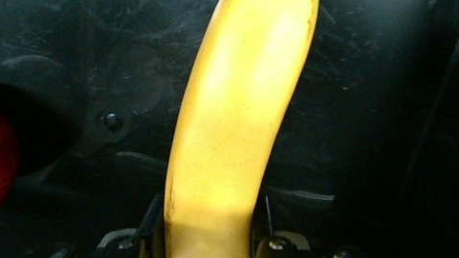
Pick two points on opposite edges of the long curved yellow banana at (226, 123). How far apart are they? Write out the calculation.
Real size ≈ 3.1 cm
Edges: (179, 111), (275, 136)
Size in the image = √((275 − 179)² + (136 − 111)²) = 99 px
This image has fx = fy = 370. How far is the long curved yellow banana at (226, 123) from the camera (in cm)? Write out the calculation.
Depth = focal length × real size ÷ size in the image = 370 × 3.1 ÷ 99 = 11.6 cm
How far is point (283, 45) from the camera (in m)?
0.104
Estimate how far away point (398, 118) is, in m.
0.171
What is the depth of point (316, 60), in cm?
16.8
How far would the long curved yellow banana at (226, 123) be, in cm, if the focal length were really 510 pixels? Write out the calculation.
Depth = focal length × real size ÷ size in the image = 510 × 3.1 ÷ 99 = 16.0 cm
